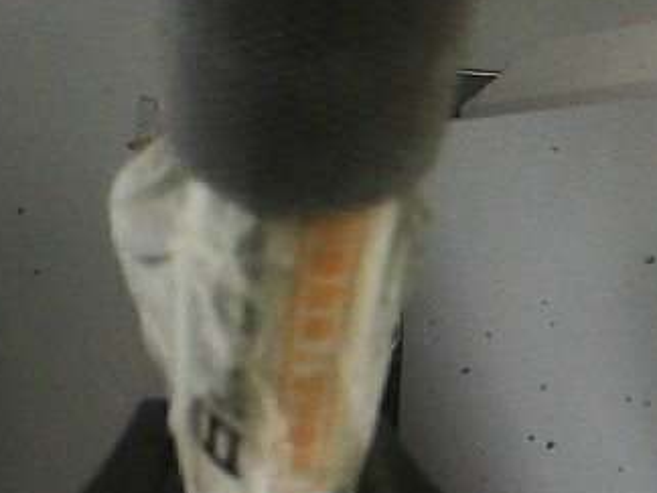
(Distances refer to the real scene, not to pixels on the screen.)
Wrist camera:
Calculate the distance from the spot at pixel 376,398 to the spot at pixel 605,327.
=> 552 mm.
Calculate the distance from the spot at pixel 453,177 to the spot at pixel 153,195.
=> 744 mm.
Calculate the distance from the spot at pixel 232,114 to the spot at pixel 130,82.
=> 1021 mm.
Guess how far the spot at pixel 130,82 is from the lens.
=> 1054 mm.
